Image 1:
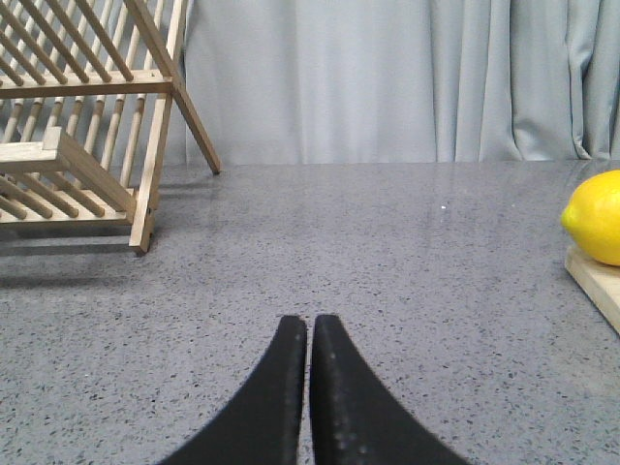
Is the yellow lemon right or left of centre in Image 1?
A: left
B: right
B
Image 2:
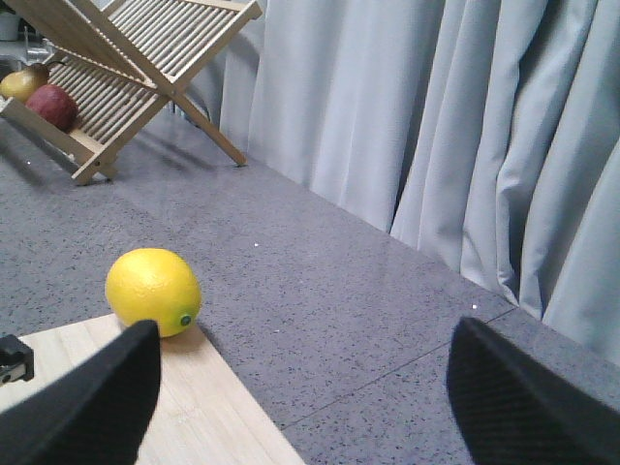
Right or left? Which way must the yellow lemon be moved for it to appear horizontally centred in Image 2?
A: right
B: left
A
